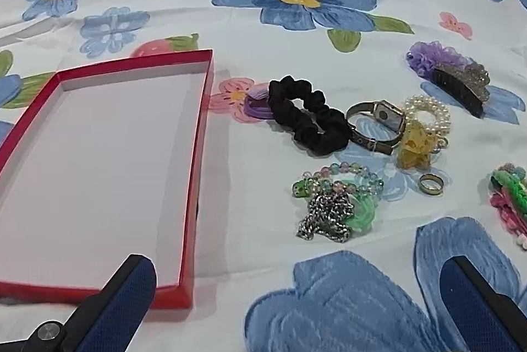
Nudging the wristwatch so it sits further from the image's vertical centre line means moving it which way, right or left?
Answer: right
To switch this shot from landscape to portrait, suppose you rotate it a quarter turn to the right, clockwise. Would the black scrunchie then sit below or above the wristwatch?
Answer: above
